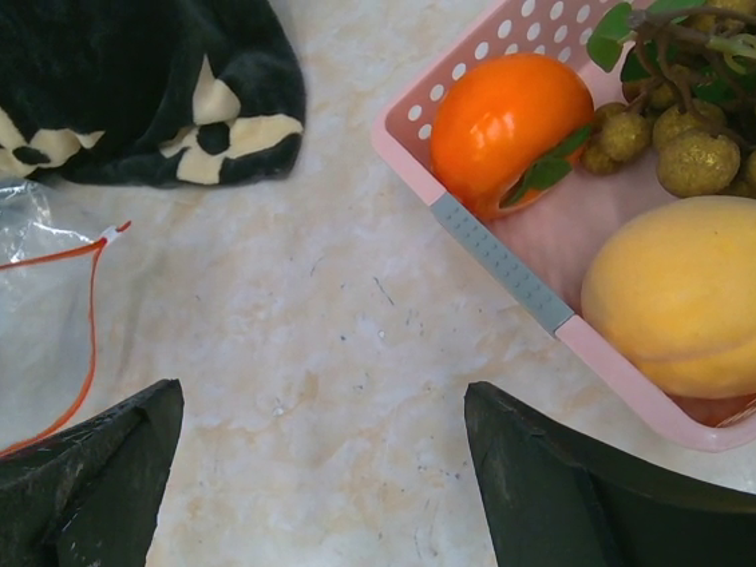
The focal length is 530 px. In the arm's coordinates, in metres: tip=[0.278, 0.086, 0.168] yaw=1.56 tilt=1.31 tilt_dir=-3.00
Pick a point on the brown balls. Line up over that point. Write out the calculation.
Brown balls: at (691, 154)
Going straight down, the gripper lands at: (463, 465)
Offset right in the picture ≈ 0.118 m
Offset up in the picture ≈ 0.100 m
Picture right, in the arm's axes = (cos(yaw), sin(yaw)) = (cos(1.56), sin(1.56)) = (0.011, 1.000)
Picture up, in the arm's axes = (-sin(yaw), cos(yaw)) = (-1.000, 0.011)
Move = offset right × picture right + offset up × picture up = 0.118 × (0.011, 1.000) + 0.100 × (-1.000, 0.011) = (-0.099, 0.119) m
New position = tip + move = (0.278, 0.086) + (-0.099, 0.119) = (0.179, 0.205) m
Length of the move = √((-0.099)² + 0.119²) = 0.155 m
Lined up already (within 0.02 m)? 0.155 ≥ 0.02, so no
